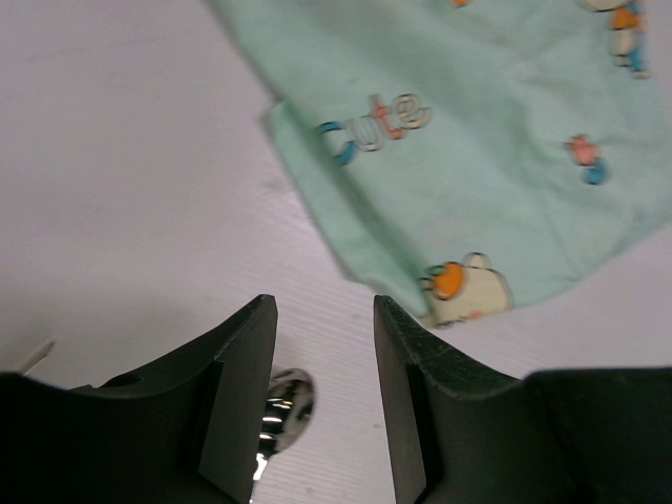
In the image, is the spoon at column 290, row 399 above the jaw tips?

No.

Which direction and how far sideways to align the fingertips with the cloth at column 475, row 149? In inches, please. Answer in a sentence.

For the fingers to line up with the cloth at column 475, row 149, the hand should shift 4.1 inches to the right.

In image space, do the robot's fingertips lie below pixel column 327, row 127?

Yes.

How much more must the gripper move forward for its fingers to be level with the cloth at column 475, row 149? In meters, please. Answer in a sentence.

The approach depth from the fingertips to the cloth at column 475, row 149 is about 0.164 meters.

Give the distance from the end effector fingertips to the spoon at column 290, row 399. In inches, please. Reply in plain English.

Straight-line range from the fingertips to the spoon at column 290, row 399: 3.9 inches.

